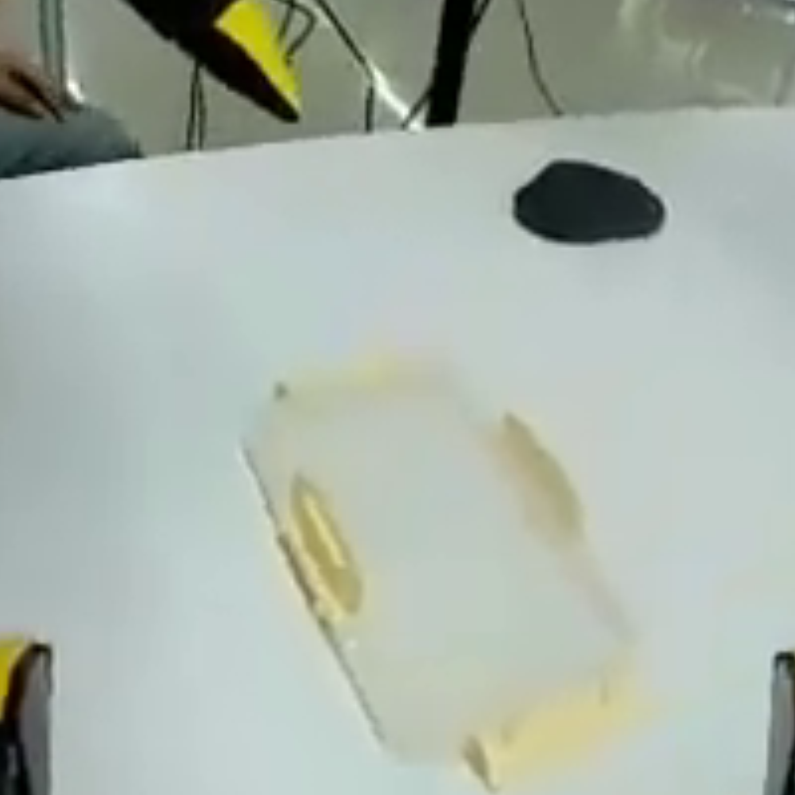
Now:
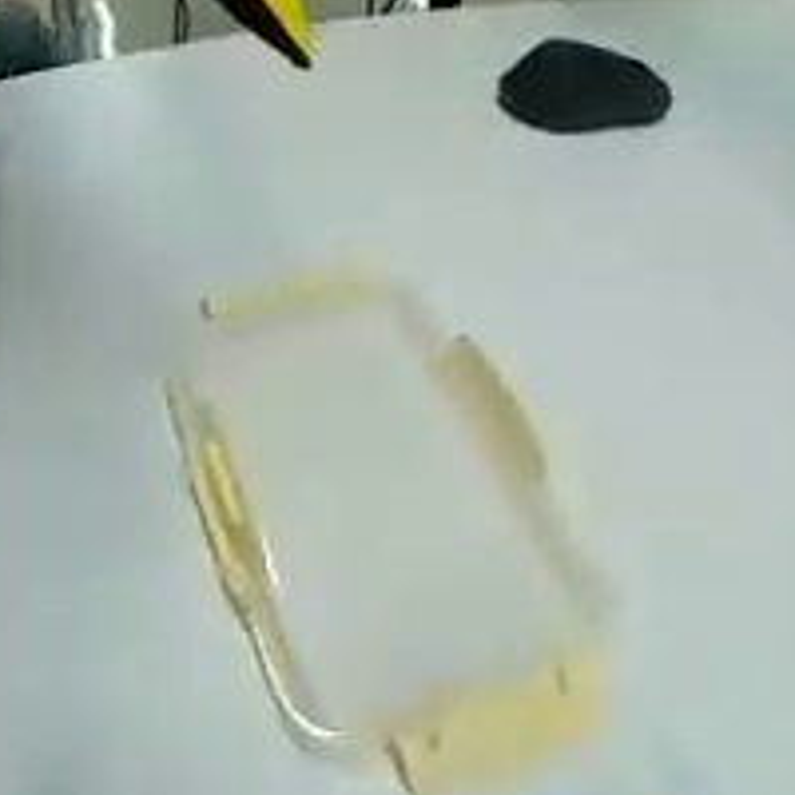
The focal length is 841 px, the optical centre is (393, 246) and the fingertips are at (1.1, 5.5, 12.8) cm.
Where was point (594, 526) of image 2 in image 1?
[620, 568]
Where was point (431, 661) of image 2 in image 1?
[498, 677]
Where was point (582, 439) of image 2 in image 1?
[606, 497]
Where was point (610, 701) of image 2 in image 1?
[642, 711]
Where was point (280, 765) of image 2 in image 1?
[369, 763]
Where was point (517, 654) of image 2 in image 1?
[570, 671]
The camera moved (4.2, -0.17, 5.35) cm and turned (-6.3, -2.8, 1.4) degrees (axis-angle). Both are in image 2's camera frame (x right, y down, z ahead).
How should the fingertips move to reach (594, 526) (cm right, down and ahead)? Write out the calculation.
In image 1: (620, 568)
Lens distortion: too large to triangulate
Depth by eye ~ 27.2 cm
Right of the camera ~ 6.9 cm
Down from the camera ~ 9.6 cm
From the fingertips = (right, down, depth) - fingertips = (6.9, 9.6, 27.2) - (1.1, 5.5, 12.8) = (5.8, 4.1, 14.4) cm
If I closed now, would that point be between the fingertips? no
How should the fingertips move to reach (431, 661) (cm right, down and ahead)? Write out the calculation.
In image 1: (498, 677)
Lens distortion: too large to triangulate
Depth by eye ~ 23.1 cm
Right of the camera ~ 1.1 cm
Down from the camera ~ 12.5 cm
From the fingertips = (right, down, depth) - fingertips = (1.1, 12.5, 23.1) - (1.1, 5.5, 12.8) = (0.0, 7.0, 10.3) cm
If I closed now, would that point be between the fingertips? no
